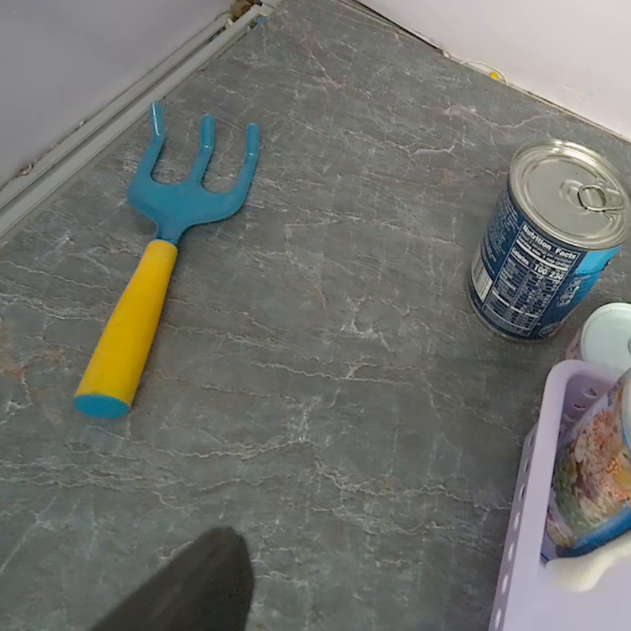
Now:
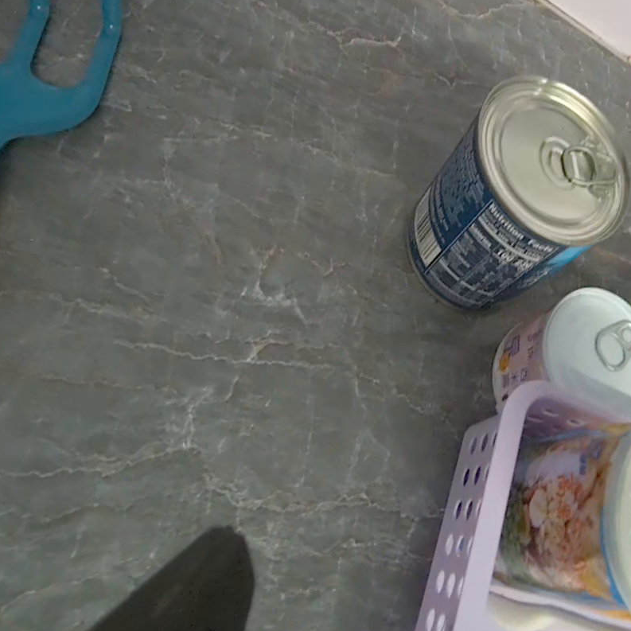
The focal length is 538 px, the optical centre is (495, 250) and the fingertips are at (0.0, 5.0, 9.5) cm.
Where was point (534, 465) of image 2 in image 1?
[576, 426]
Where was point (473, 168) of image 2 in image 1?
[508, 203]
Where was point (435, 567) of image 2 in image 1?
[506, 546]
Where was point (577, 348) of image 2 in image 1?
[612, 348]
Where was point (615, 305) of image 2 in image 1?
out of view
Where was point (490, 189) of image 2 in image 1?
[522, 215]
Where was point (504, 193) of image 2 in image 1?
[533, 217]
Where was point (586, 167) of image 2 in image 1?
[599, 198]
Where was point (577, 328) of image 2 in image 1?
[611, 333]
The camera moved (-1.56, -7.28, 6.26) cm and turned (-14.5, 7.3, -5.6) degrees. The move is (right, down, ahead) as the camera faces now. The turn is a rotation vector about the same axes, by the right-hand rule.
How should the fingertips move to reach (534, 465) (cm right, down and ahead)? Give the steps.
Same point in image 1: (576, 426)
Lens distortion: small
Without the rotation = (576, 426) rotated by (14.5, -7.3, 5.6) degrees = (494, 286)
Disparity in y = 286 - 465 = -179 px
Pixels from centre = 286 - 250 = 36 px
Depth = (focal length · move down - pixels from centre · move ahead) / disparity = (538 · (-7.28) - 36 · 6.26) / (-179) = (-3916.64 - 225.36) / (-179) = -4142 / (-179) = 23.1 cm
Right of the camera ≈ 1.7 cm
Down from the camera ≈ 8.7 cm
Offset = (right, down, depth) - fingertips = (1.7, 8.7, 23.1) - (0.0, 5.0, 9.5) = (1.7, 3.7, 13.6) cm
Would closing now pinch that exact spot? no
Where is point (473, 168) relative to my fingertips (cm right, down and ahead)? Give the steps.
Same point in image 1: (508, 203)
Lens distortion: small
Without the rotation = (508, 203) rotated by (14.5, -7.3, 5.6) degrees = (450, 57)
Disparity in y = 57 - 168 = -111 px
Pixels from centre = 57 - 250 = -193 px
Depth = (focal length · move down - pixels from centre · move ahead) / disparity = (538 · (-7.28) - (-193) · 6.26) / (-111) = (-3916.64 - (-1208.18)) / (-111) = -2708.46 / (-111) = 24.4 cm
Right of the camera ≈ -1.0 cm
Down from the camera ≈ -3.5 cm
Offset = (right, down, depth) - fingertips = (-1.0, -3.5, 24.4) - (0.0, 5.0, 9.5) = (-1.0, -8.5, 14.9) cm
Would closing now pinch that exact spot? no
